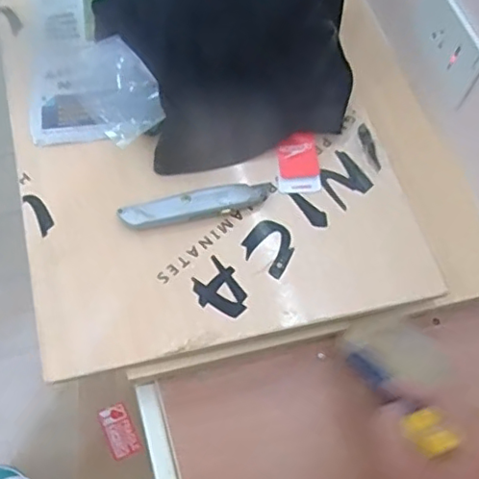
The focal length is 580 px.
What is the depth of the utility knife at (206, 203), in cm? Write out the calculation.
Edge pixels: (120, 220), (276, 189)
Real size across the view ≈ 16.6 cm
Apparent size = sqrt((276 - 120)^2 + (220 - 189)^2) = 159 px
Distance from the camera = focal length * real size / apparent size = 580 * 16.6 / 159 = 60.6 cm
